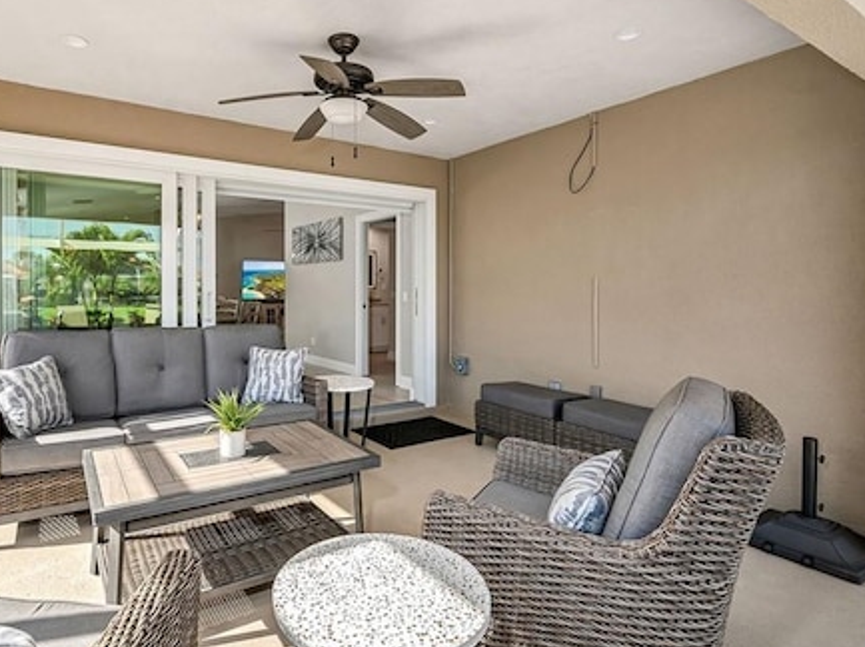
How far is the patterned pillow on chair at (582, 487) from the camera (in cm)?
154.4
